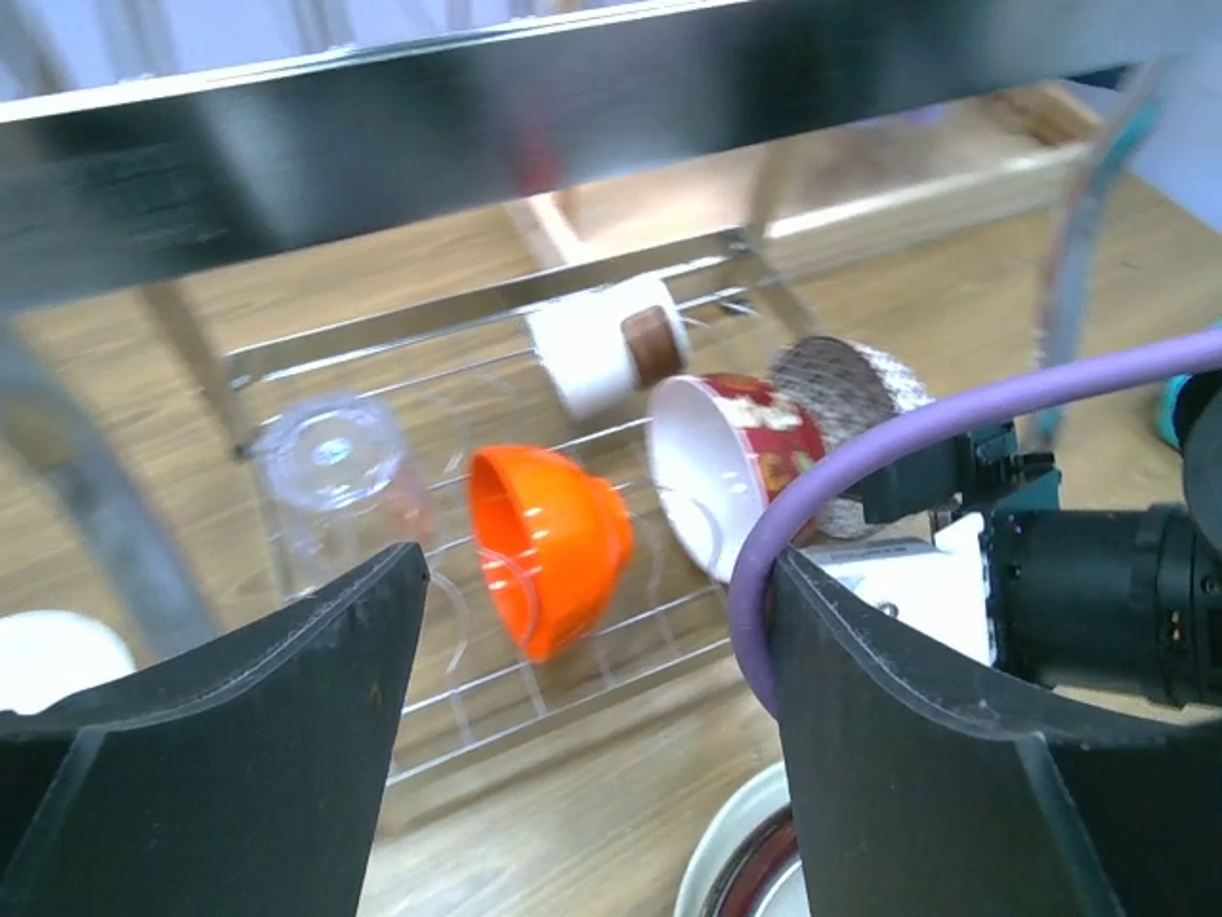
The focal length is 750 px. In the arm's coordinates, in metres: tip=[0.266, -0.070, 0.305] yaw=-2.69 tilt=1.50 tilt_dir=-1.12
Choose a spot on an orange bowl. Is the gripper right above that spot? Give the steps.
Orange bowl: at (554, 530)
Going straight down, the gripper lands at: (578, 833)
Error right in the picture ≈ -0.015 m
Error up in the picture ≈ 0.103 m
Picture right, in the arm's axes = (cos(yaw), sin(yaw)) = (cos(-2.69), sin(-2.69)) = (-0.900, -0.436)
Picture up, in the arm's axes = (-sin(yaw), cos(yaw)) = (0.436, -0.900)
Move = error right × picture right + error up × picture up = -0.015 × (-0.900, -0.436) + 0.103 × (0.436, -0.900) = (0.058, -0.086) m
Target = tip + move = (0.266, -0.070) + (0.058, -0.086) = (0.324, -0.156) m
Length of the move = √(0.058² + (-0.086)²) = 0.104 m
Lined up (within 0.02 m)? 0.104 ≥ 0.02, so no
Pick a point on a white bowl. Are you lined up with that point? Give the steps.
White bowl: at (701, 459)
Going straight down, the gripper lands at: (578, 833)
Error right in the picture ≈ 0.064 m
Error up in the picture ≈ 0.183 m
Picture right, in the arm's axes = (cos(yaw), sin(yaw)) = (cos(-2.69), sin(-2.69)) = (-0.900, -0.436)
Picture up, in the arm's axes = (-sin(yaw), cos(yaw)) = (0.436, -0.900)
Move = error right × picture right + error up × picture up = 0.064 × (-0.900, -0.436) + 0.183 × (0.436, -0.900) = (0.022, -0.193) m
Target = tip + move = (0.266, -0.070) + (0.022, -0.193) = (0.288, -0.263) m
Length of the move = √(0.022² + (-0.193)²) = 0.194 m
Lined up (within 0.02 m)? 0.194 ≥ 0.02, so no
